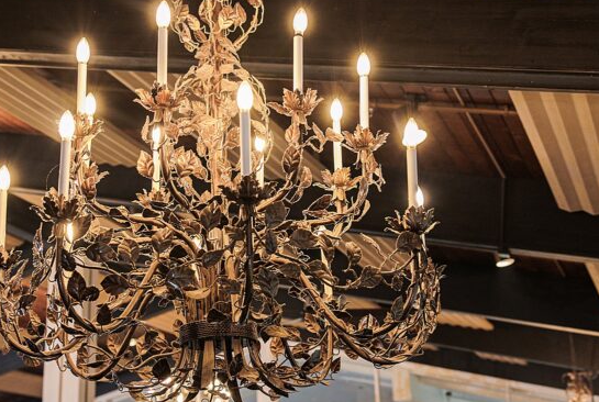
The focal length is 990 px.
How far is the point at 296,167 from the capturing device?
2155 mm

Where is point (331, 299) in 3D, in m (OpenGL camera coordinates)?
(0.08, -0.24, -2.40)

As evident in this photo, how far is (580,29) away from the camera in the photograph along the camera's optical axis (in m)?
3.07

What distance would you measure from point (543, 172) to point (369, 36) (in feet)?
7.57

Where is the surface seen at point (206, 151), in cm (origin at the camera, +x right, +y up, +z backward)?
(-24, 13, -249)

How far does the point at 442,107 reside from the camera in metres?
4.63

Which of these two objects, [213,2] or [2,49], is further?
[2,49]

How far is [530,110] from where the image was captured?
4204 millimetres

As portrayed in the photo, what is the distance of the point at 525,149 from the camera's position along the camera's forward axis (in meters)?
5.02

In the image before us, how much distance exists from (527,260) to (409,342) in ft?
15.5

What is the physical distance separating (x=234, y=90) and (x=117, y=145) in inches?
132

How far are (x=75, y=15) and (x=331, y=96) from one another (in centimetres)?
156

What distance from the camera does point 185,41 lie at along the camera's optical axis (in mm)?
2630

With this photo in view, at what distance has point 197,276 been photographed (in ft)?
7.46

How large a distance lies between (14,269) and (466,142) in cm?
306

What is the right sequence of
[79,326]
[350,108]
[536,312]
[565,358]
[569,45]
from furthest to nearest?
[565,358] > [536,312] > [350,108] > [569,45] > [79,326]

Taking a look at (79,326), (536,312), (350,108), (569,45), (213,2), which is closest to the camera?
(79,326)

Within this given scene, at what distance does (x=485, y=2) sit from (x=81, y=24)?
4.61 feet

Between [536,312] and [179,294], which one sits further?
[536,312]

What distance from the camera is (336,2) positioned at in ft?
11.0

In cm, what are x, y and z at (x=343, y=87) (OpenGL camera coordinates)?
(20, 51, -453)

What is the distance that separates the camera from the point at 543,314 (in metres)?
7.12

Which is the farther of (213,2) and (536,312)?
(536,312)
